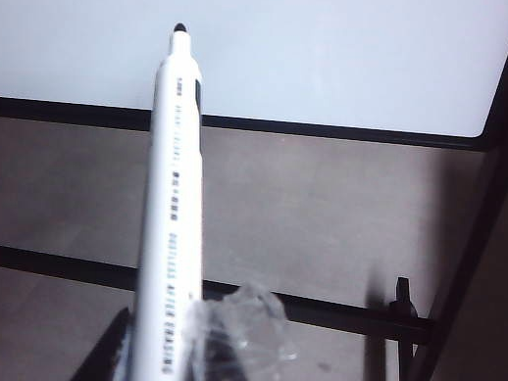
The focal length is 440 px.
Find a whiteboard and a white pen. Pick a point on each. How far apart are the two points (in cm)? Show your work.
Whiteboard: pixel (341, 19), depth ≈ 42.2 cm
White pen: pixel (170, 265), depth ≈ 9.7 cm
Gap in the image plane ≈ 19.6 cm
Depth gap = 42.2 - 9.7 = 32.5 cm
Total distance = √(gap in the image plane² + depth gap²) = √(19.6² + 32.5²) = 38.0 cm
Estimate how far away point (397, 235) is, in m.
1.210
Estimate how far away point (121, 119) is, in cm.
55.3
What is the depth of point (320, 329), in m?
1.005
